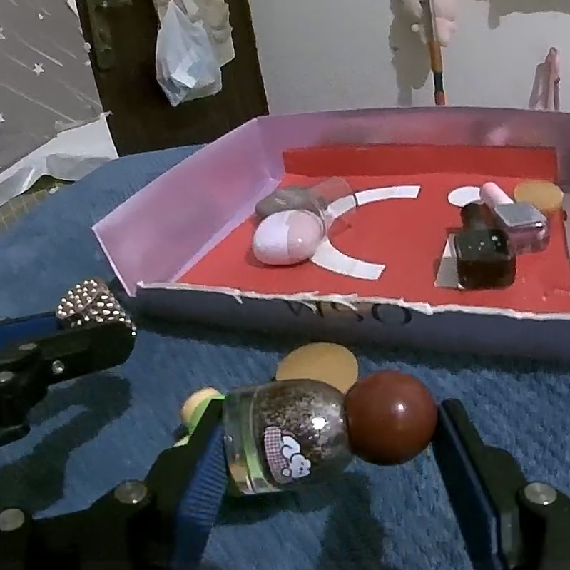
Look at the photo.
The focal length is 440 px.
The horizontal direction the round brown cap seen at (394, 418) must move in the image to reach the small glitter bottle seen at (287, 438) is left.
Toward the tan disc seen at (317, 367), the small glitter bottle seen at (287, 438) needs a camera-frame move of 0.4 centimetres to the right, 0.3 centimetres up and 9.5 centimetres forward.
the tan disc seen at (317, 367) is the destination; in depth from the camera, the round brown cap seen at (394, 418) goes farther
